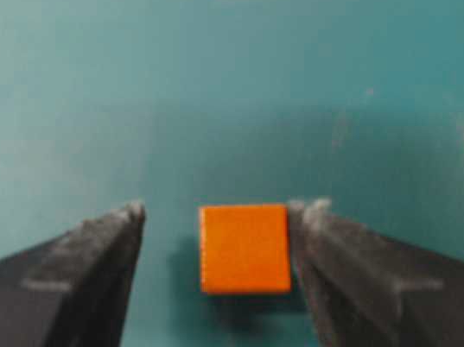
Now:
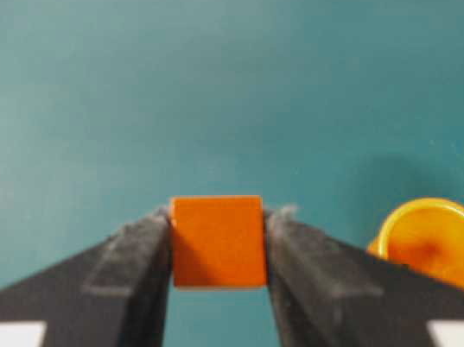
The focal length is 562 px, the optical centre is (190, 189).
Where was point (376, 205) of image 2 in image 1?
out of view
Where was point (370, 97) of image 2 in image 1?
out of view
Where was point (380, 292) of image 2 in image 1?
on the gripper
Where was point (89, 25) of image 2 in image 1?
out of view
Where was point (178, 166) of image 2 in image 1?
[179, 14]
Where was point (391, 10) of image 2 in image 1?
out of view
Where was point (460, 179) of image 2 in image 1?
out of view
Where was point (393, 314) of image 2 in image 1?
on the gripper
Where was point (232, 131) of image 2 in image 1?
out of view
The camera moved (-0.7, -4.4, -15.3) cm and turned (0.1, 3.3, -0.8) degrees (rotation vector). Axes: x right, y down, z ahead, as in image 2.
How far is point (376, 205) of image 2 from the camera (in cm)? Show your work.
Same point in image 1: out of view, so can't triangulate
Depth ≈ 32.7 cm
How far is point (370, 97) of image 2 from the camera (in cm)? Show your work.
Same point in image 1: out of view, so can't triangulate
Depth ≈ 34.1 cm
